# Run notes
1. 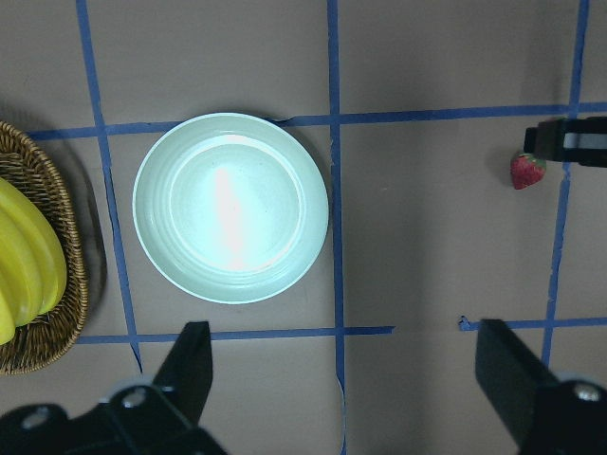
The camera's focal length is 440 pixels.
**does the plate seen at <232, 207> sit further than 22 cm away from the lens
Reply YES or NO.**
YES

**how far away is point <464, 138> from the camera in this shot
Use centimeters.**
45.1

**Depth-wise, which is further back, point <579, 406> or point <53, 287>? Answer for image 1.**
point <53, 287>

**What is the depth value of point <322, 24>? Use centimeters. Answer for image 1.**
42.3

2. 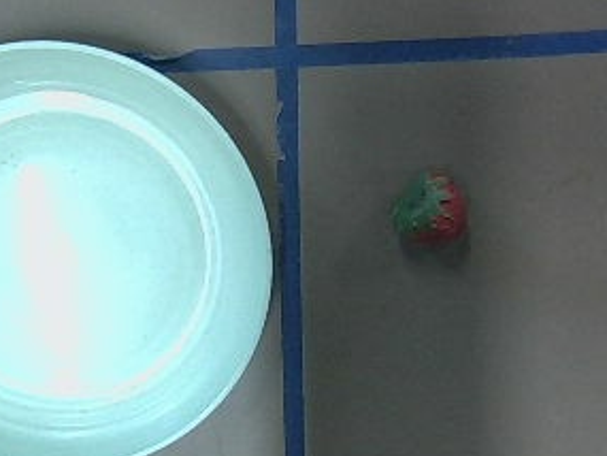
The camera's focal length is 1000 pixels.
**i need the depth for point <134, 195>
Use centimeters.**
45.2

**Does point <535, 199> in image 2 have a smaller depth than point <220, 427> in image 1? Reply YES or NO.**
YES

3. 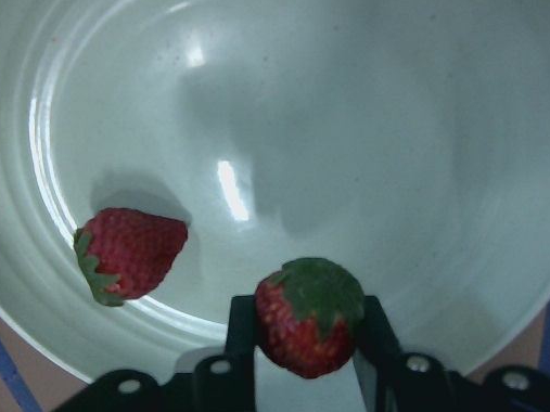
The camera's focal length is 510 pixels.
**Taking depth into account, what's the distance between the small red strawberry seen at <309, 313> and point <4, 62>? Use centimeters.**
10.8

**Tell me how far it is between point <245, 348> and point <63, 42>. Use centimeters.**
9.7

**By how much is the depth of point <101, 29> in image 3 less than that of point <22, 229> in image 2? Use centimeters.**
31.2

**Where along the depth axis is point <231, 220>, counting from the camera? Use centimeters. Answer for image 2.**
45.1

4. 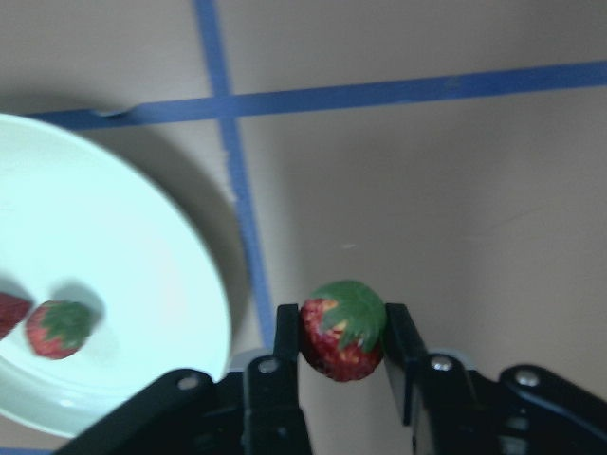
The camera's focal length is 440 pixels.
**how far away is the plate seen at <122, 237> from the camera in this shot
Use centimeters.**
22.5

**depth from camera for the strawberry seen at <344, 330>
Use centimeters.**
13.3

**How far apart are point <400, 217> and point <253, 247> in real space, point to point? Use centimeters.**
7.5

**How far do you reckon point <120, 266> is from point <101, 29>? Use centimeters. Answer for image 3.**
7.0

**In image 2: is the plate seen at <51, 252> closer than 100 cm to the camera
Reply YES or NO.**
YES

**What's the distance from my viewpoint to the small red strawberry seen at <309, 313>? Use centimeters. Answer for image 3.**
12.7

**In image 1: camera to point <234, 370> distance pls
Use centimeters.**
52.5

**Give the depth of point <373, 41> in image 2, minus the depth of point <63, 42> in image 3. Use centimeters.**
31.2

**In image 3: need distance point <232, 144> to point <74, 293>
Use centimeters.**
8.3

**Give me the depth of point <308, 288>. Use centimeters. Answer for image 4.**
23.5

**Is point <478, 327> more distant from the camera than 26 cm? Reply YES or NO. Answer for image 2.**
YES

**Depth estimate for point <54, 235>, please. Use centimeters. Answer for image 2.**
45.4

